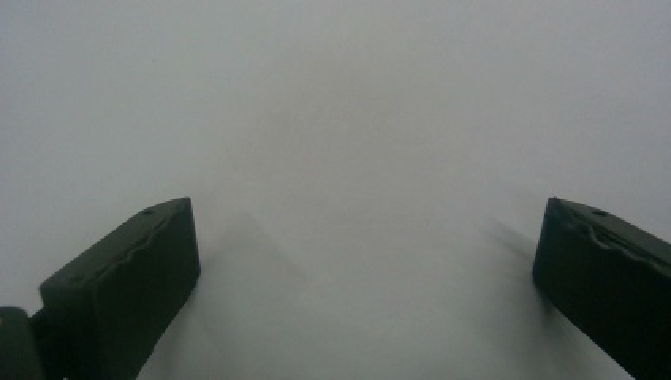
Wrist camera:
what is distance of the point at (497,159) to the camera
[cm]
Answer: 11.1 cm
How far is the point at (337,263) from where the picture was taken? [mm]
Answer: 96 mm
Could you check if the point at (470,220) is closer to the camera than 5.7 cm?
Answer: no
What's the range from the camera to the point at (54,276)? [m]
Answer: 0.053 m
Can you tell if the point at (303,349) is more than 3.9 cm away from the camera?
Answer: yes
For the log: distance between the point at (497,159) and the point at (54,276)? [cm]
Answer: 11.5 cm
